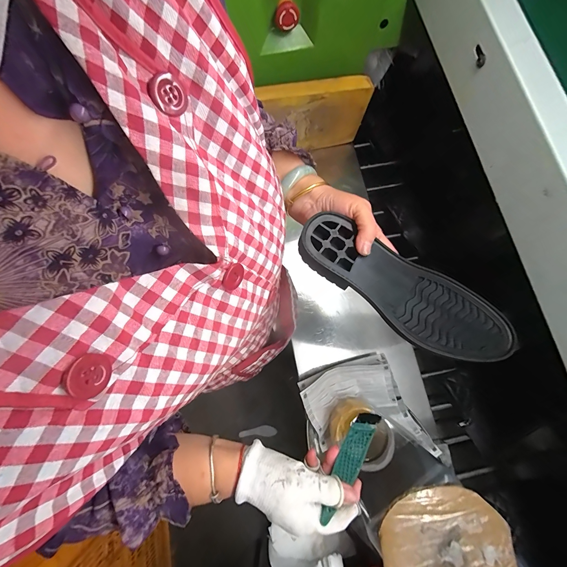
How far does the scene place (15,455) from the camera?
0.411 ft

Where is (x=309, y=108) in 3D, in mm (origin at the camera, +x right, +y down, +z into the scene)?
(51, -350, 545)

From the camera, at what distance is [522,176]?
30.1cm

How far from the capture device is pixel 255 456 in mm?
286

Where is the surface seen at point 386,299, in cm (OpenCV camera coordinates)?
(11.1, 1.7, 29.4)

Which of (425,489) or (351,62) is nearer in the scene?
(425,489)

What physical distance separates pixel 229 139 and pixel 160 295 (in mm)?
127

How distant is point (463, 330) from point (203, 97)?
33.1 cm

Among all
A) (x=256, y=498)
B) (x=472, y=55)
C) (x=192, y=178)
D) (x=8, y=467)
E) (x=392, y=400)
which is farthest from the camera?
(x=392, y=400)

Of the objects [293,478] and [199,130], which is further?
[293,478]

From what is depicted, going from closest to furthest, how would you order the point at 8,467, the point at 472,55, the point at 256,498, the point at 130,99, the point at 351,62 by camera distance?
1. the point at 8,467
2. the point at 130,99
3. the point at 256,498
4. the point at 472,55
5. the point at 351,62

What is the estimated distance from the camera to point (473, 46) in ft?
1.103

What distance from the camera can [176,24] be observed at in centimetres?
16.4

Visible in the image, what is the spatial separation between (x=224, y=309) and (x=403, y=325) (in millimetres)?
190

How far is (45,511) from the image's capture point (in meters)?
0.146

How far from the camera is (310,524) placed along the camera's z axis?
0.264m

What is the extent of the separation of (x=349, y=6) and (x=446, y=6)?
152 millimetres

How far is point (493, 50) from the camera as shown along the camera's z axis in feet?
1.022

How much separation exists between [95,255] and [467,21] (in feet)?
1.619

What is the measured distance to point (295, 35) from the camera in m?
0.481

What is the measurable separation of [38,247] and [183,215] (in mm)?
80

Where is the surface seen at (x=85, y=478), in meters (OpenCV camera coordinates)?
(-0.122, 0.120, 0.168)

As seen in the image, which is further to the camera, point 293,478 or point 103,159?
point 293,478
